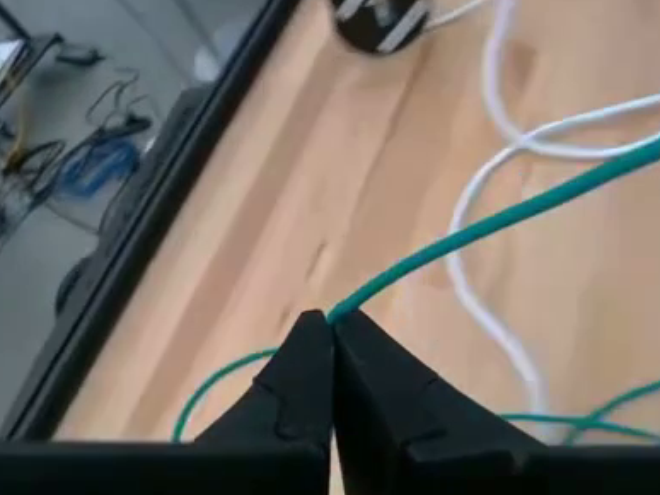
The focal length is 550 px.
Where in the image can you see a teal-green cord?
[551,198]

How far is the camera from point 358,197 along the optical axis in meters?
0.339

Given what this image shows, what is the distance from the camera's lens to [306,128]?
39.4 centimetres

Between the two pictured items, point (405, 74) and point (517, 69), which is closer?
point (517, 69)

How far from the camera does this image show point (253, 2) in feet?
6.777

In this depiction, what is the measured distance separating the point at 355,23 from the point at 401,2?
0.107 ft

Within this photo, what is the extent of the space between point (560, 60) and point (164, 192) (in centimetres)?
27.1

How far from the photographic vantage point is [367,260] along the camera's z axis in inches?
12.26

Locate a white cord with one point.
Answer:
[500,152]

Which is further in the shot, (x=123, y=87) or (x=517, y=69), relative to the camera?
(x=123, y=87)

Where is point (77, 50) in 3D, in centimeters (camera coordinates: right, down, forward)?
(-115.7, -90.3, 242.0)

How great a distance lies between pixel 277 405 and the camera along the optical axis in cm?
6.6

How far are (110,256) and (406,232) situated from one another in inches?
8.04

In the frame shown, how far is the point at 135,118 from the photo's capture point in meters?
1.968

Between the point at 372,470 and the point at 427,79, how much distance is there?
1.098ft

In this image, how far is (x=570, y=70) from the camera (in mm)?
329

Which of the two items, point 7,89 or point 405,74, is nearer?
point 405,74

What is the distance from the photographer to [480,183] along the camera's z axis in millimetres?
309

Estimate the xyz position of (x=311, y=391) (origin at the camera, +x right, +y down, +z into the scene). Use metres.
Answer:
(-0.003, 0.018, 0.071)
